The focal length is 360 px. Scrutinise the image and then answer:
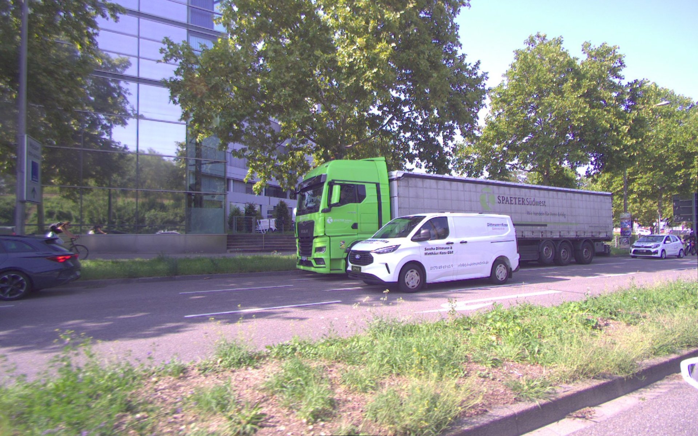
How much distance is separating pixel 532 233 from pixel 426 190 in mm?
6078

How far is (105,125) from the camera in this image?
25761 millimetres

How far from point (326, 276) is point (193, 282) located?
3.92 meters

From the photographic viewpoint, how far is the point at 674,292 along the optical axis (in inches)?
241

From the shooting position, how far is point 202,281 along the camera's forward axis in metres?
10.6

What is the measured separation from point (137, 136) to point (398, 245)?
1852cm

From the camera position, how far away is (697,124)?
27415 millimetres

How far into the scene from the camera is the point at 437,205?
1295cm

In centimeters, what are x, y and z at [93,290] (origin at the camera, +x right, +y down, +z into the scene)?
(-634, 165, 879)

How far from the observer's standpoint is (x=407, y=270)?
8.50 m

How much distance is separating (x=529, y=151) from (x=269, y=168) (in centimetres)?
1604

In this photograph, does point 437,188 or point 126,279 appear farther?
point 437,188

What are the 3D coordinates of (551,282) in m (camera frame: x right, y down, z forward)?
(5.52, 1.63, 9.88)

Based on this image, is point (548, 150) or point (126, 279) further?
point (548, 150)

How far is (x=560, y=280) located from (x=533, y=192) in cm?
651

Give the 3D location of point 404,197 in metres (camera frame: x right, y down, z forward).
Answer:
(1.79, -0.75, 12.18)

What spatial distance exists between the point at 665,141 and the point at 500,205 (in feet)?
72.7

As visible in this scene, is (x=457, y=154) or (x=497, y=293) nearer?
(x=497, y=293)

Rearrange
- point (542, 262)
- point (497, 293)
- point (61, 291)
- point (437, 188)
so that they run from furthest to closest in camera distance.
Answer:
point (542, 262)
point (437, 188)
point (61, 291)
point (497, 293)

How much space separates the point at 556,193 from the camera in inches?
650

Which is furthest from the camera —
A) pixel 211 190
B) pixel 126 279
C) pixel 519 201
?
pixel 211 190

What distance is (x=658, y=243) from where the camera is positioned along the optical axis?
2162cm

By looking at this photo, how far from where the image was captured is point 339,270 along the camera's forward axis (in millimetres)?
10991
